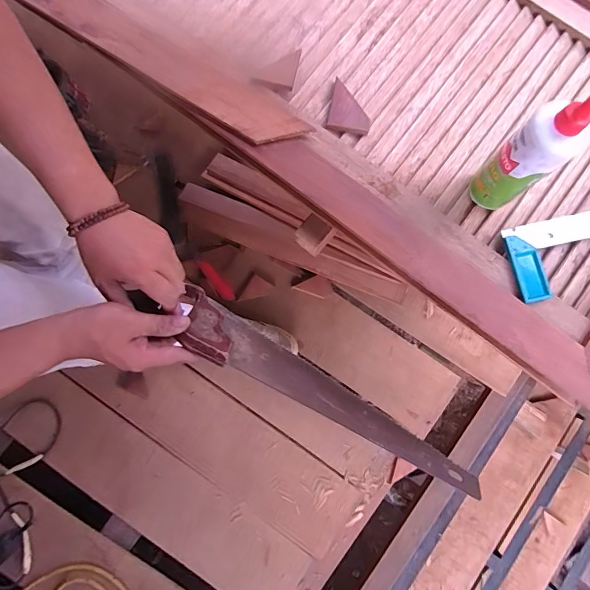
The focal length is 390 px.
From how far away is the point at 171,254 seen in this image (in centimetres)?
44.7

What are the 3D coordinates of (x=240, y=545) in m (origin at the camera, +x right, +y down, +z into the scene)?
(-0.133, 0.620, 1.022)

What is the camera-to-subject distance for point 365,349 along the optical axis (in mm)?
1061

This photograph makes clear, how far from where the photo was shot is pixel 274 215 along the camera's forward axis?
106.6cm

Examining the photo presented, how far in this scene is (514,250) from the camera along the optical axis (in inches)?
21.99

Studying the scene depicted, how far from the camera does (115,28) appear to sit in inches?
23.41

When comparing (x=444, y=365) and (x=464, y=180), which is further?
(x=444, y=365)

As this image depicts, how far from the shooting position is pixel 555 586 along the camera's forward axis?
4.421ft

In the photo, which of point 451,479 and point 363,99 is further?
point 363,99

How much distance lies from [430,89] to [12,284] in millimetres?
675

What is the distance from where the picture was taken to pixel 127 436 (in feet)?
3.492

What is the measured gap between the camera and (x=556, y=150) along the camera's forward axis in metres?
0.400

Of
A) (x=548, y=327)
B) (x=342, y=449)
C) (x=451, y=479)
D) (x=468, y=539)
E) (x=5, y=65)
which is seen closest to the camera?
(x=5, y=65)

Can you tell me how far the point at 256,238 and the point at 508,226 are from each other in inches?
25.28

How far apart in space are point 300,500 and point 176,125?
41.11 inches

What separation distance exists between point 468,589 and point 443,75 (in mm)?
1373

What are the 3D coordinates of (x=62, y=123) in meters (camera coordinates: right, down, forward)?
(-0.223, -0.166, 0.384)

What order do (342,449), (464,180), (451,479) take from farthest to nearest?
(342,449)
(464,180)
(451,479)

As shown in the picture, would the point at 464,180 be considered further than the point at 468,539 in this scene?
No

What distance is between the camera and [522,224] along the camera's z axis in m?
0.563

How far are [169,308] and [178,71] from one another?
38.1 centimetres

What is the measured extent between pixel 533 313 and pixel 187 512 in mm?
937

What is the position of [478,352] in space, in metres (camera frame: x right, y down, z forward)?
(0.487, 0.149, 1.031)
